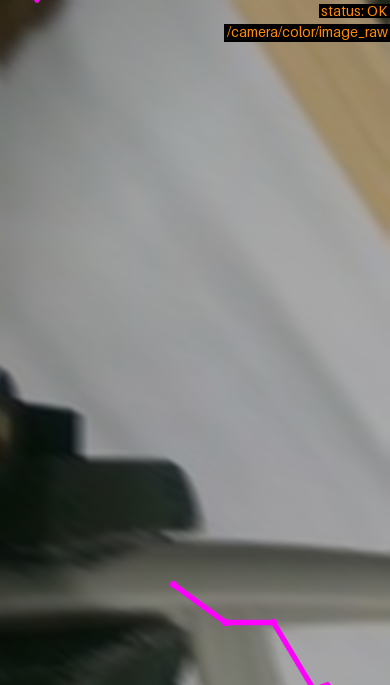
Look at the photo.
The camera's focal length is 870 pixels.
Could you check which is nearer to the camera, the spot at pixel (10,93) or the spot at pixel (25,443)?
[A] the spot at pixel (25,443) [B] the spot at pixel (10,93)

A

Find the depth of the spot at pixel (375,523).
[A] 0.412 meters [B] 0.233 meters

A

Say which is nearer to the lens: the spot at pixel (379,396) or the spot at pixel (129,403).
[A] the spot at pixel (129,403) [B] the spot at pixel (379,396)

A

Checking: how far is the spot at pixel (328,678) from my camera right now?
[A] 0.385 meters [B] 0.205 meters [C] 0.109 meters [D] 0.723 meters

A

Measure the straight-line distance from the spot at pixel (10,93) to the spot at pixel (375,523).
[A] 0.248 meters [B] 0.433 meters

A

